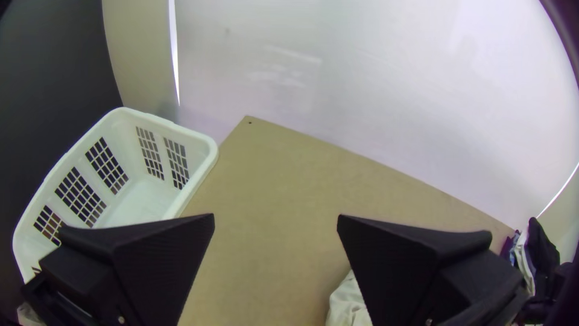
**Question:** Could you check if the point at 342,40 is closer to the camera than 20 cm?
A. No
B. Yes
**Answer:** A

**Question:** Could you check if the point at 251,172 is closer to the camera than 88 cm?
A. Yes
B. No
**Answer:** A

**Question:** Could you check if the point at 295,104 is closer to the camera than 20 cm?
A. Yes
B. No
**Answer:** B

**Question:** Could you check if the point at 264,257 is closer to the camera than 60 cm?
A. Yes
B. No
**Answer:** A

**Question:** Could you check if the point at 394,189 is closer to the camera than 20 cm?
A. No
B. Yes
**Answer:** A

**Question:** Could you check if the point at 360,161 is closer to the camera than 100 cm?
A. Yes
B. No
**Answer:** A

